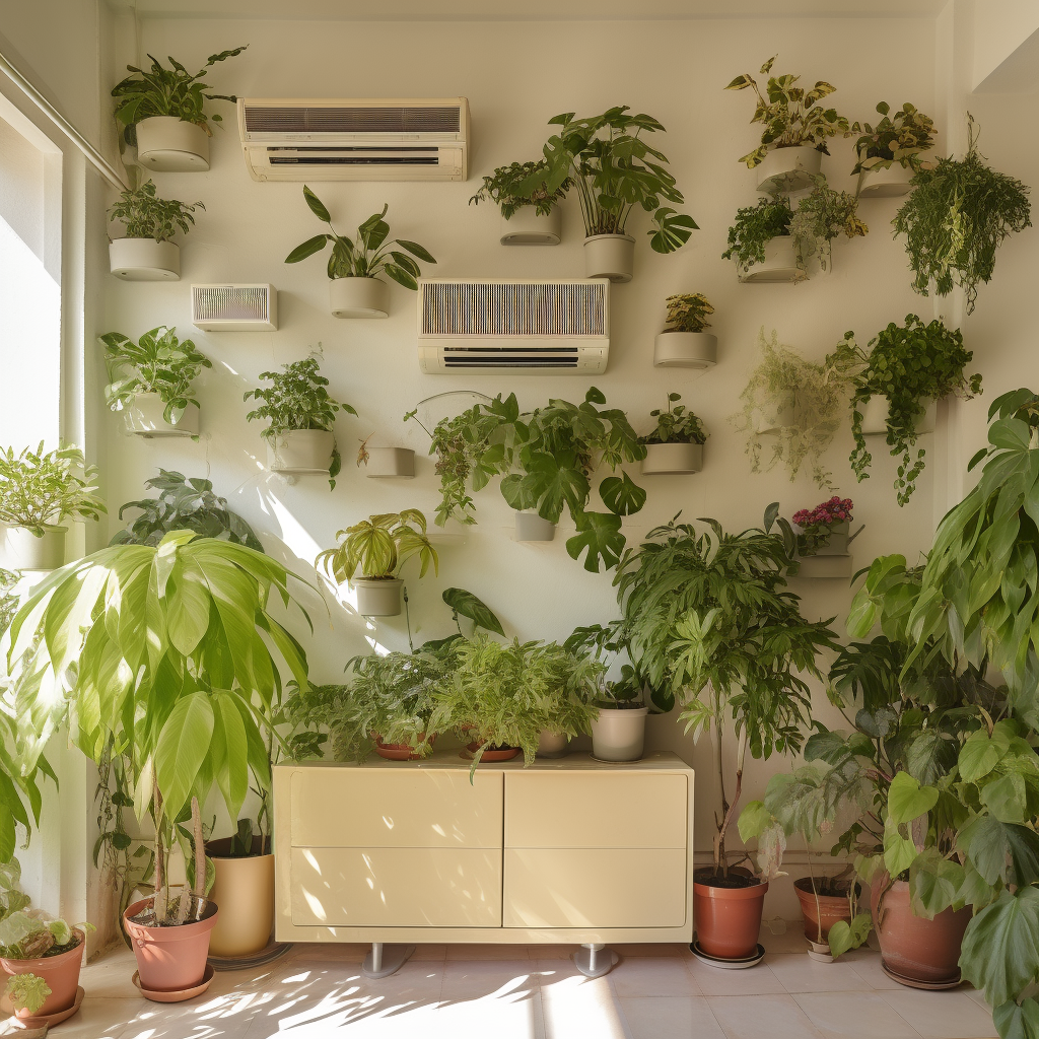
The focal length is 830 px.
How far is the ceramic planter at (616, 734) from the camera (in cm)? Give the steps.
Edge pixels: (592, 731), (644, 731)
Actual span ≈ 18.4 cm
Apparent span = 644 − 592 = 52 px
Distance = focal length × actual span / apparent span = 830 × 18.4 / 52 = 293.7 cm
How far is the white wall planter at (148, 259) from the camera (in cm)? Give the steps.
Edge pixels: (109, 259), (179, 259)
Actual span ≈ 25.7 cm
Apparent span = 179 − 109 = 70 px
Distance = focal length × actual span / apparent span = 830 × 25.7 / 70 = 304.7 cm
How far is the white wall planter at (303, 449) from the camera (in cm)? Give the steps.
Edge pixels: (272, 449), (333, 449)
Actual span ≈ 22.3 cm
Apparent span = 333 − 272 = 61 px
Distance = focal length × actual span / apparent span = 830 × 22.3 / 61 = 303.4 cm
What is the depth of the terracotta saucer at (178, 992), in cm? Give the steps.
Edge pixels: (131, 979), (215, 972)
Actual span ≈ 26.3 cm
Apparent span = √((215 − 131)² + (979 − 972)²) = 84 px
Distance = focal length × actual span / apparent span = 830 × 26.3 / 84 = 259.9 cm
